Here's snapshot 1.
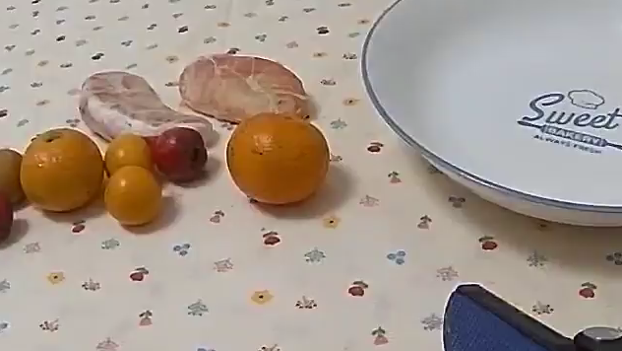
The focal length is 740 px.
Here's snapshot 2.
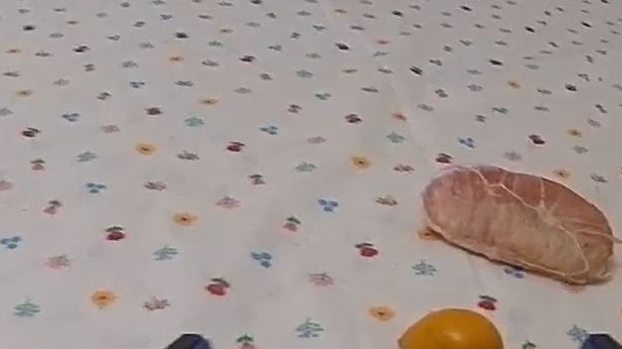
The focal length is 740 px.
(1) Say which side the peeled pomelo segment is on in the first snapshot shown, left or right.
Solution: left
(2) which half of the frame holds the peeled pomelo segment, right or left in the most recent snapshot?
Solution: right
